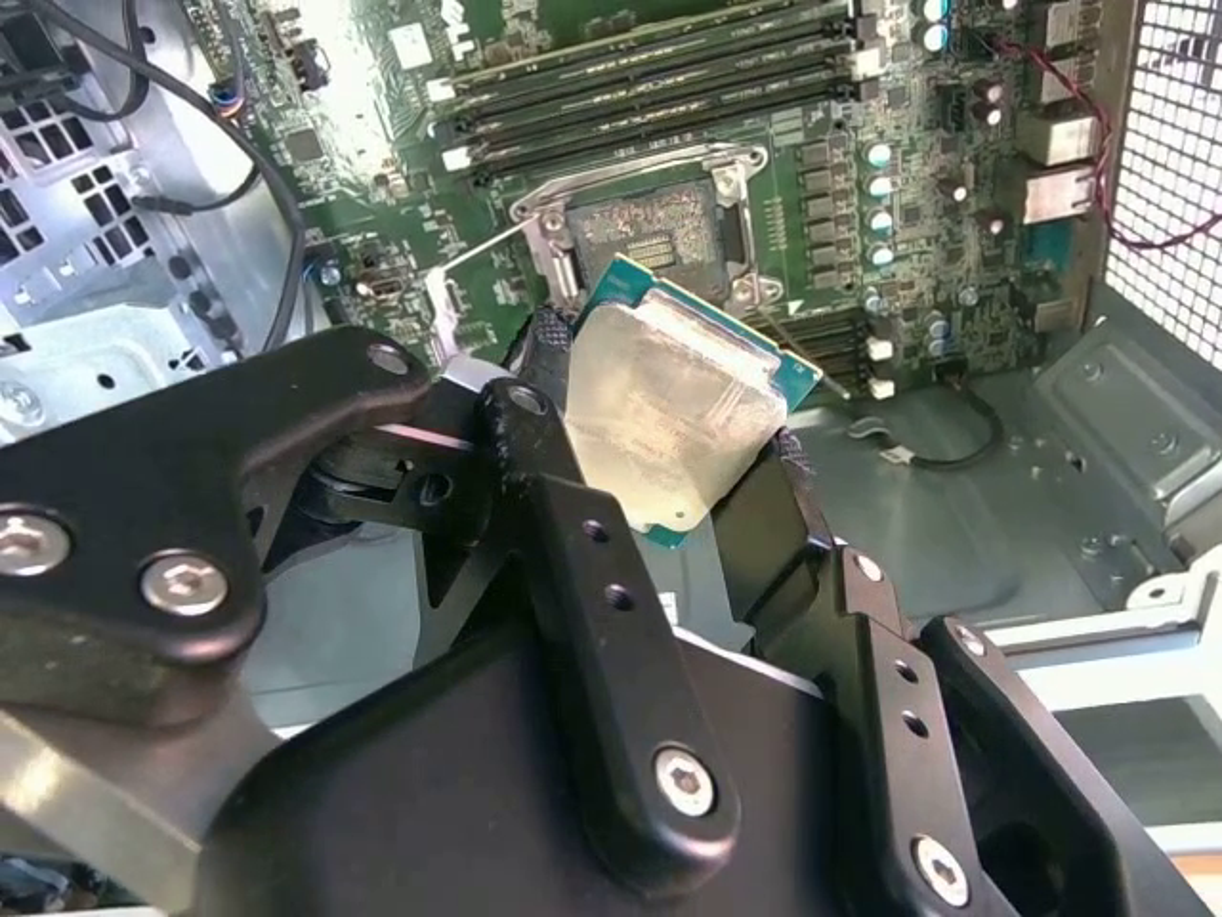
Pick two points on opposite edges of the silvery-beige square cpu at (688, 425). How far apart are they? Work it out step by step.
True span ≈ 3.9 cm
Edge pixels: (571, 355), (752, 463)
Span in the image = √((752 − 571)² + (463 − 355)²) = 211 px
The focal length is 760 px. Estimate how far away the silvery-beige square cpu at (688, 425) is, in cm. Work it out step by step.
Distance = focal length × true span ÷ span in the image = 760 × 3.9 ÷ 211 = 14.0 cm
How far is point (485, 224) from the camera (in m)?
0.31
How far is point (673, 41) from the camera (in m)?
0.27
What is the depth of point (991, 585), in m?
0.25
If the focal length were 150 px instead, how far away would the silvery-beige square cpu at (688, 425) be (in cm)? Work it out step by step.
Distance = focal length × true span ÷ span in the image = 150 × 3.9 ÷ 211 = 2.8 cm
